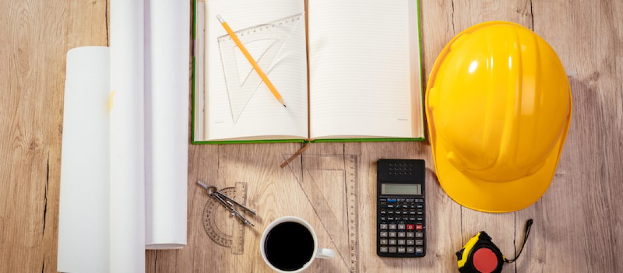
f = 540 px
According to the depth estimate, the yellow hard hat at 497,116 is 0.74 m from the camera.
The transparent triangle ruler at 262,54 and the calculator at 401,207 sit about 0.32 m from each other.
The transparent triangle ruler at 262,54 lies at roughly 0.83 m from the camera.
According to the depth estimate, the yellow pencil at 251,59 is 0.82 m from the camera.
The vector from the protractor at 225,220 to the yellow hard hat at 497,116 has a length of 0.43 m.
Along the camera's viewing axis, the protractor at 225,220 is 0.85 m out.
